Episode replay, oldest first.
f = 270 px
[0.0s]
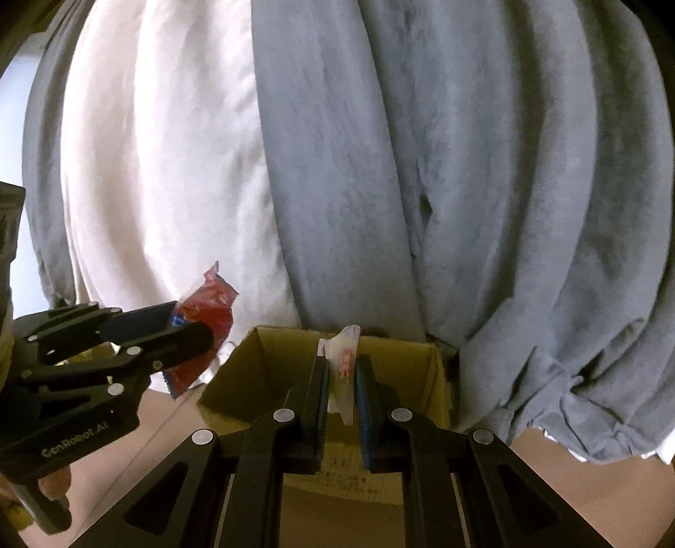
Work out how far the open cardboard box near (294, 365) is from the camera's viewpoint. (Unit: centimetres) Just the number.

34.2

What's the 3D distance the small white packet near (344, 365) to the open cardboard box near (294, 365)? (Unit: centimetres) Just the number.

25.2

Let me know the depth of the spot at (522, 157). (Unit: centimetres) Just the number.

16.3

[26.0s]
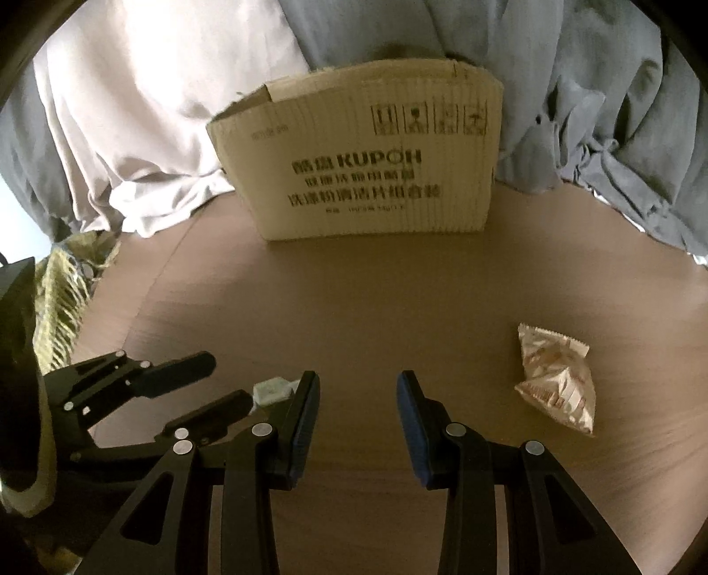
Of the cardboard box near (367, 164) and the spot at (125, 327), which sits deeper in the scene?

spot at (125, 327)

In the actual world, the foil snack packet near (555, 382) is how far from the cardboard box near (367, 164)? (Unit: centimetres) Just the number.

19.9

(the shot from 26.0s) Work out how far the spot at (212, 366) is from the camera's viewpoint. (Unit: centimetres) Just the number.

15.6

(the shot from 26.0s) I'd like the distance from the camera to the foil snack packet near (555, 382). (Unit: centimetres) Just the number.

11.9

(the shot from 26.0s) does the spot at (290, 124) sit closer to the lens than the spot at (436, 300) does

yes

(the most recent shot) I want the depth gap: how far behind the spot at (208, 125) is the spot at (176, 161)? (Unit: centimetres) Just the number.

18.3

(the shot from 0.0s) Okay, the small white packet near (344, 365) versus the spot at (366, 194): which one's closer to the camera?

small white packet near (344, 365)

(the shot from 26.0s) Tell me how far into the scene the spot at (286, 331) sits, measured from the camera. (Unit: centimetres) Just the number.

21.7

